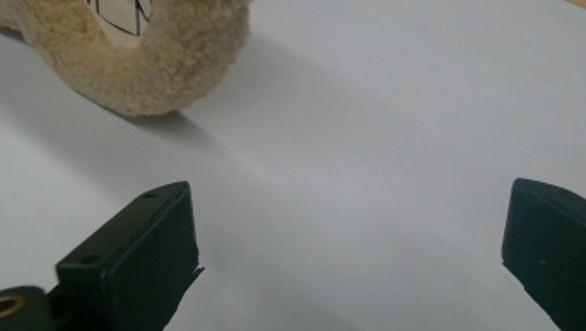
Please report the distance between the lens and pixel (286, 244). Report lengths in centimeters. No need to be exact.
14 centimeters
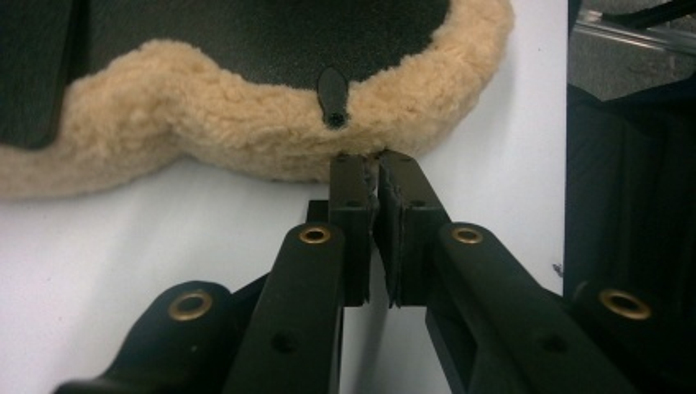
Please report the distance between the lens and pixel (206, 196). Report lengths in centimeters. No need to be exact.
11 centimeters
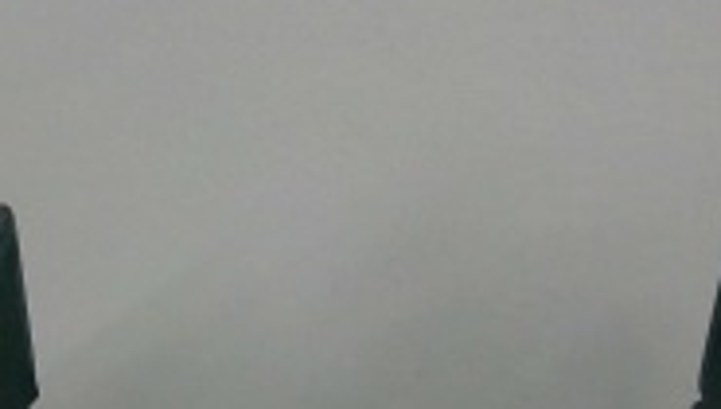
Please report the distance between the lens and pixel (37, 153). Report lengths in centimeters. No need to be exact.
17 centimeters
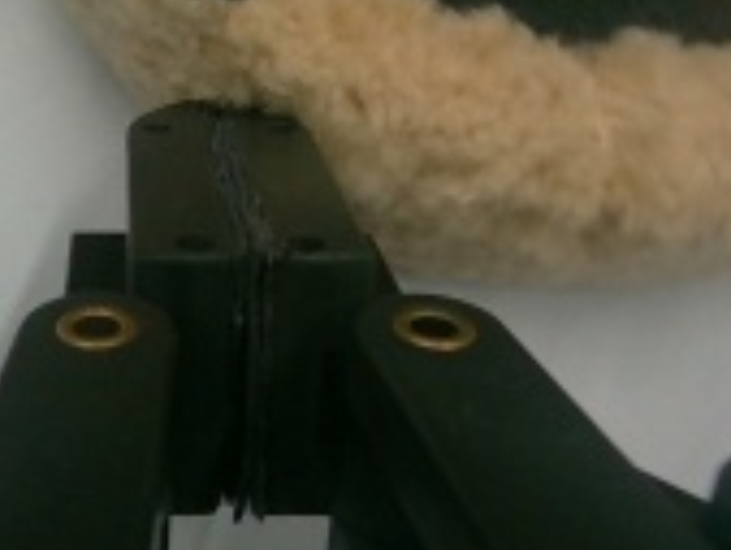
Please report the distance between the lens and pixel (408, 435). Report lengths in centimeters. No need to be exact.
7 centimeters
